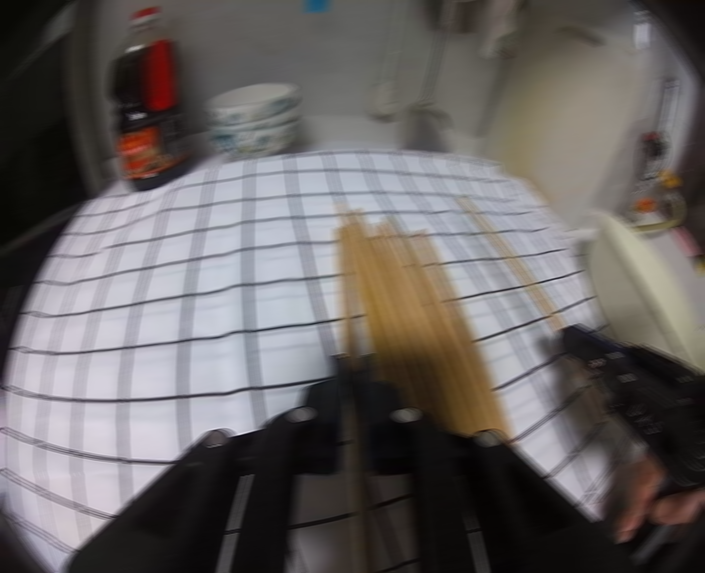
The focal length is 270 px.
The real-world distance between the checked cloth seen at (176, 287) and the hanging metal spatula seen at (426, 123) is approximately 37.9 cm.
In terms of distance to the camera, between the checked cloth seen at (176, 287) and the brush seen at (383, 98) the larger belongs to the brush.
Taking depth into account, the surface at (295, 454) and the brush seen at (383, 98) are 46.3 cm apart.
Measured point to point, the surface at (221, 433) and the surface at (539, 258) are 33.1 cm apart.
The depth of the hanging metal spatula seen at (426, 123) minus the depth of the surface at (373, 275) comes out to 13.1 cm.
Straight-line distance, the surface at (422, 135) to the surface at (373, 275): 27.4 cm.
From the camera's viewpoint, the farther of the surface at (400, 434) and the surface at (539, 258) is the surface at (539, 258).
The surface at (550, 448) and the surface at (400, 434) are 14.5 cm apart.
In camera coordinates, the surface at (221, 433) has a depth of 6.7 cm.
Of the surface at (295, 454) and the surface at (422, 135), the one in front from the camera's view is the surface at (295, 454).
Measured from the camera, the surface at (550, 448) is 12.5 cm away.
